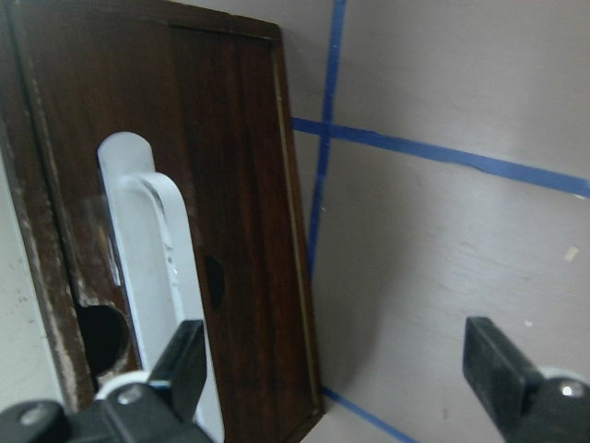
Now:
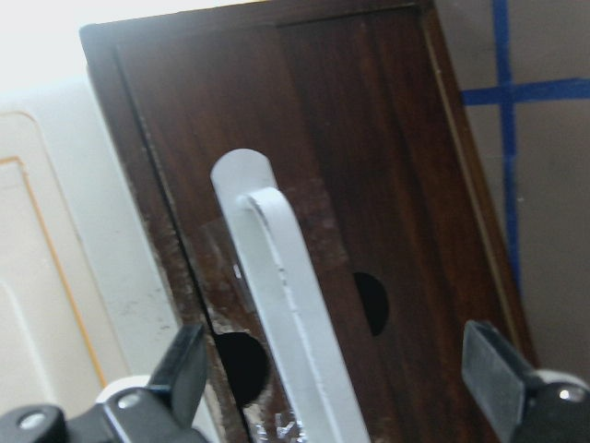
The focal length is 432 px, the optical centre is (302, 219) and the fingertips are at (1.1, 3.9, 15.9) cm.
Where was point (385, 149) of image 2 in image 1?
[237, 154]
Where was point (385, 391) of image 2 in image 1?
[216, 356]
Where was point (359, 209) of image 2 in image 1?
[213, 201]
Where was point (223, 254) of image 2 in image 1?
[99, 229]
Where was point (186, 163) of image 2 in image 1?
[74, 136]
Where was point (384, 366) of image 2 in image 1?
[217, 335]
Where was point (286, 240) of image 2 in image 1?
[176, 222]
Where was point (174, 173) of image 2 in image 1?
[61, 144]
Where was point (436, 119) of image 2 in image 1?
[273, 136]
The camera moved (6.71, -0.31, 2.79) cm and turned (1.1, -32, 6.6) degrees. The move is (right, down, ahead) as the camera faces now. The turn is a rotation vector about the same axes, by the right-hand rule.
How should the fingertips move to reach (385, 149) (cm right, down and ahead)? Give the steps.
Match in image 1: (237, 154)
Lens distortion: small
Corrected for the turn = (237, 154) rotated by (-1.1, 32, -6.6) degrees = (481, 152)
Shift in x = 481 - 385 = 96 px
Pixels from centre = 481 - 302 = 179 px
Depth = (focal length * move right - pixels from centre * move ahead) / shift = (432 * 6.71 - 179 * 2.79) / 96 = (2898.72 - 499.41) / 96 = 2399.31 / 96 = 25.0 cm
Right of the camera = (x - centre x) * depth / focal length = (385 - 302) * 25.0 / 432 = 4.8 cm
Down from the camera = (y - centre y) * depth / focal length = (149 - 219) * 25.0 / 432 = -4.1 cm
Offset = (right, down, depth) - fingertips = (4.8, -4.1, 25.0) - (1.1, 3.9, 15.9) = (3.7, -8.0, 9.1) cm
Between the fingers? no
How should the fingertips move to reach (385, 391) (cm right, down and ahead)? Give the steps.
Match in image 1: (216, 356)
Lens distortion: small
Corrected for the turn = (216, 356) rotated by (-1.1, 32, -6.6) degrees = (484, 369)
Shift in x = 484 - 385 = 99 px
Pixels from centre = 484 - 302 = 182 px
Depth = (focal length * move right - pixels from centre * move ahead) / shift = (432 * 6.71 - 182 * 2.79) / 99 = (2898.72 - 507.78) / 99 = 2390.94 / 99 = 24.2 cm
Right of the camera = (x - centre x) * depth / focal length = (385 - 302) * 24.2 / 432 = 4.6 cm
Down from the camera = (y - centre y) * depth / focal length = (391 - 219) * 24.2 / 432 = 9.6 cm
Offset = (right, down, depth) - fingertips = (4.6, 9.6, 24.2) - (1.1, 3.9, 15.9) = (3.5, 5.7, 8.3) cm
Between the fingers? no
